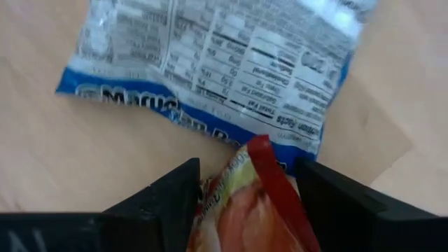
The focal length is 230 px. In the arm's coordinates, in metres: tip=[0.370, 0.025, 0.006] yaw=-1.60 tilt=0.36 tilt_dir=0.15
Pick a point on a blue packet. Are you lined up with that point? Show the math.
Blue packet: pixel (210, 63)
Spot straight below the gripper: (246, 165)
Error right in the picture ≈ -0.014 m
Error up in the picture ≈ 0.044 m
Picture right, in the arm's axes = (cos(yaw), sin(yaw)) = (cos(-1.60), sin(-1.60)) = (-0.029, -1.000)
Picture up, in the arm's axes = (-sin(yaw), cos(yaw)) = (1.000, -0.029)
Move = error right × picture right + error up × picture up = -0.014 × (-0.029, -1.000) + 0.044 × (1.000, -0.029) = (0.044, 0.013) m
Goal = tip + move = (0.370, 0.025) + (0.044, 0.013) = (0.414, 0.038) m
Distance to move = √(0.044² + 0.013²) = 0.046 m
Lined up (within 0.02 m)? 0.046 ≥ 0.02, so no
